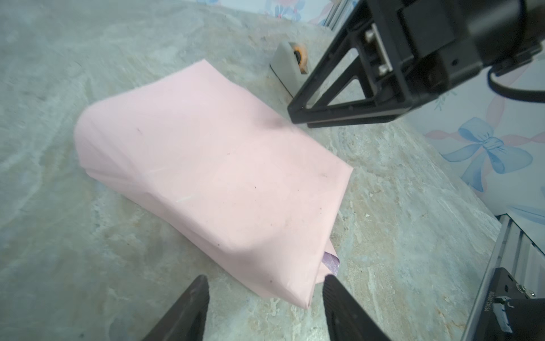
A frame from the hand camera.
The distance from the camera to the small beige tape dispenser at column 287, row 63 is 36.9 centimetres.
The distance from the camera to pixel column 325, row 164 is 19.5 centimetres.
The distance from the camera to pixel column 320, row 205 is 16.9 centimetres.
